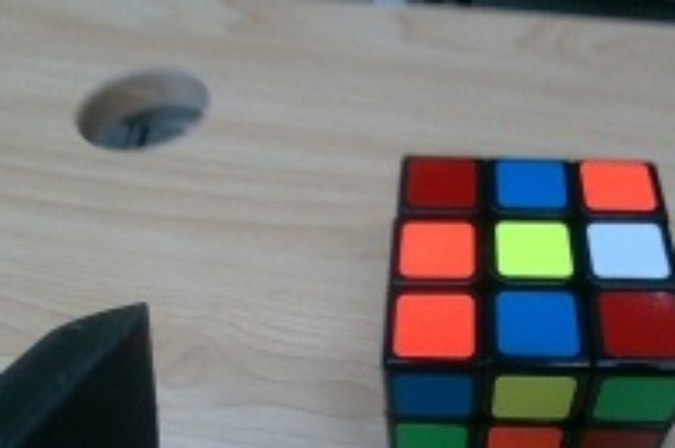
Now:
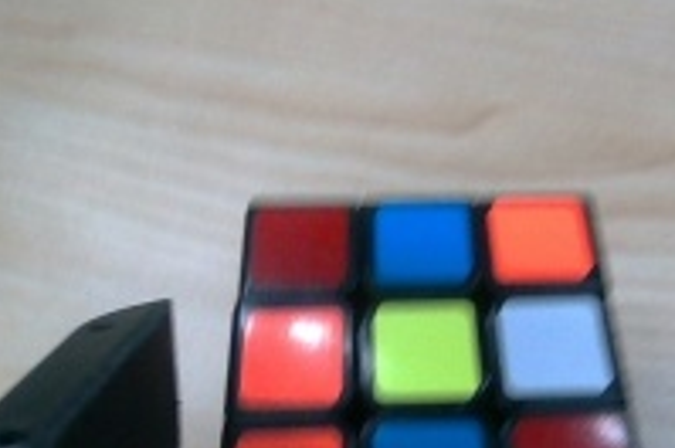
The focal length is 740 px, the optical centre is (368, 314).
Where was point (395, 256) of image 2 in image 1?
moved
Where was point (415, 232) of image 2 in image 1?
moved
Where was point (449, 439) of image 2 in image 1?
moved
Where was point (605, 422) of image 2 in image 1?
moved
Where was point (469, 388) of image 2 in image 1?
moved
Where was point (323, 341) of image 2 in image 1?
moved
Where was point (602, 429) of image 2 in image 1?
moved
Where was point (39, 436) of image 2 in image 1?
on the gripper
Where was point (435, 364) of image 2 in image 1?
moved
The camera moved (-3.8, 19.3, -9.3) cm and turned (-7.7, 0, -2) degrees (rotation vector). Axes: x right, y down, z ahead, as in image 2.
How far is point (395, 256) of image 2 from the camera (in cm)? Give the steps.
In image 1: it moved, so can't triangulate
Depth by eye ≈ 11.4 cm
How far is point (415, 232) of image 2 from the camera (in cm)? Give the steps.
In image 1: it moved, so can't triangulate
Depth by eye ≈ 11.6 cm
